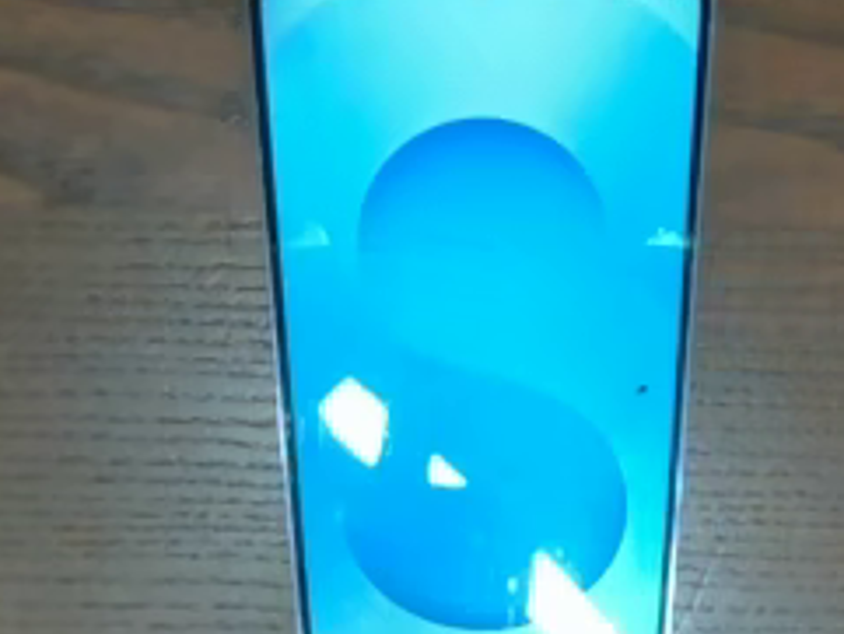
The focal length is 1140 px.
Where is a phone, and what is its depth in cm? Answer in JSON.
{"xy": [481, 64], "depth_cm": 17.1}
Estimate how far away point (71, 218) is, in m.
0.187
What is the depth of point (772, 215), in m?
0.192
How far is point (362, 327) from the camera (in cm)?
18.8
